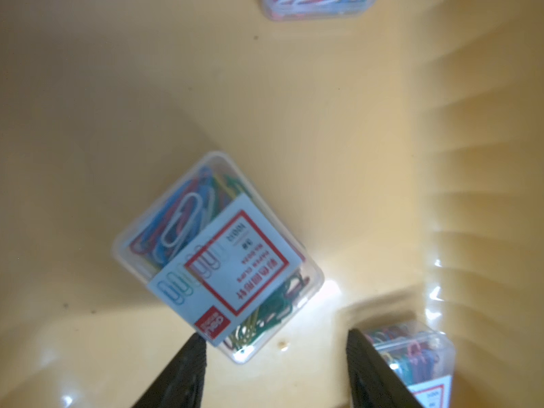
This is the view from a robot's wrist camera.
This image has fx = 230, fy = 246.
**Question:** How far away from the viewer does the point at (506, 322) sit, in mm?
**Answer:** 120 mm

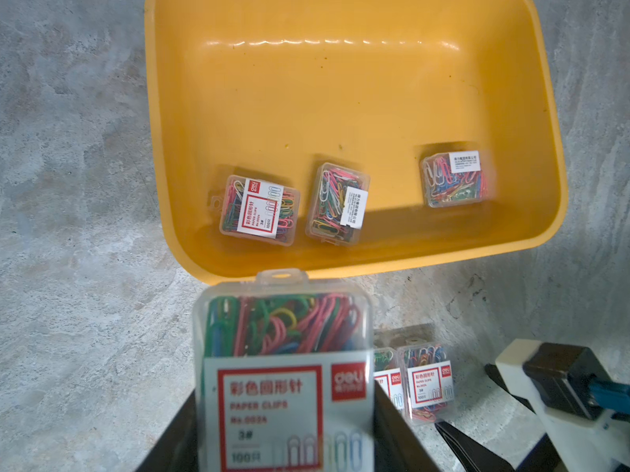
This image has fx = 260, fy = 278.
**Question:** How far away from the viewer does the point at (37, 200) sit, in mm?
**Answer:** 213 mm

